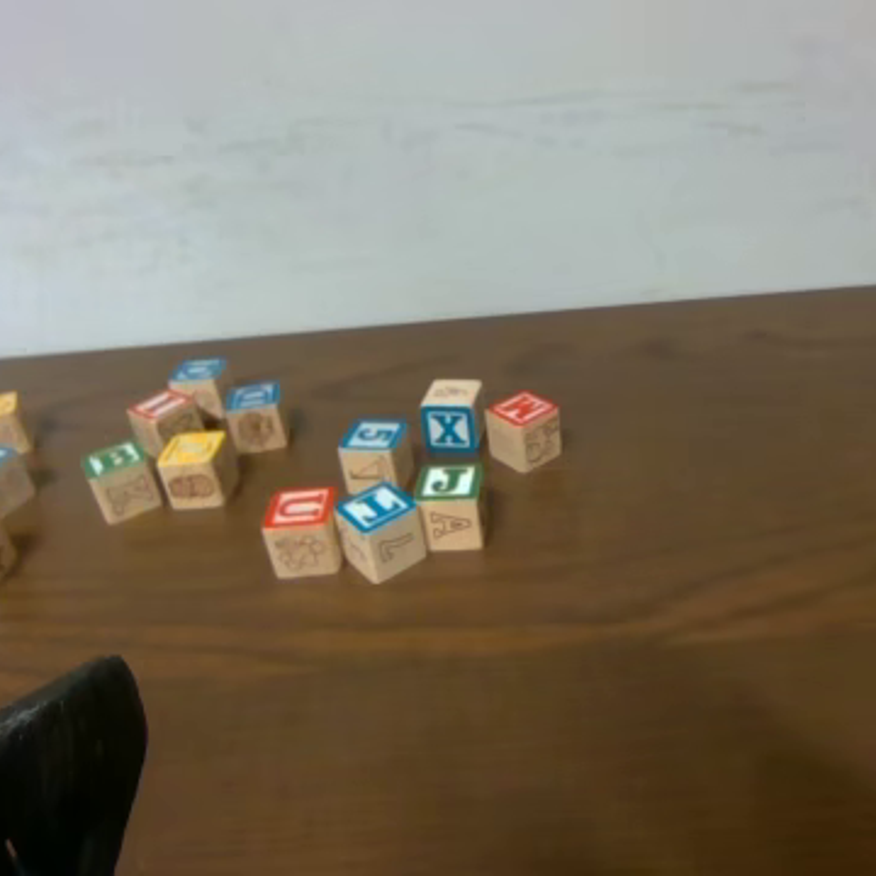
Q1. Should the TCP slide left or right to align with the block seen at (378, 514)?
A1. left

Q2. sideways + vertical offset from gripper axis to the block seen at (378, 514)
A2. left 2.7 inches, down 4.4 inches

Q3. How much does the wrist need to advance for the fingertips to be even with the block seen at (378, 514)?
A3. 9.4 inches

